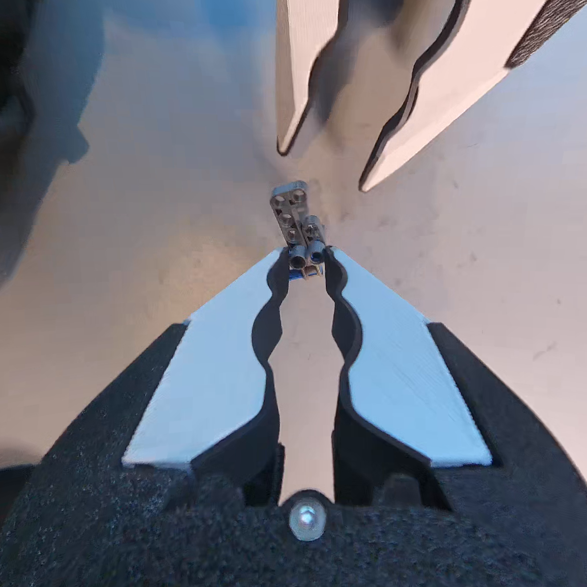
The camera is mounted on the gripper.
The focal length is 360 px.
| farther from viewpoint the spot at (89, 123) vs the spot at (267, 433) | spot at (89, 123) |
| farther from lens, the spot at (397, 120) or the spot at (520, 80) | spot at (520, 80) |
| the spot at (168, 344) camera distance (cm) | 9.0 |
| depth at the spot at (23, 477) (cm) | 19.0 |
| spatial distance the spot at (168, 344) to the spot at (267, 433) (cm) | 3.4 |
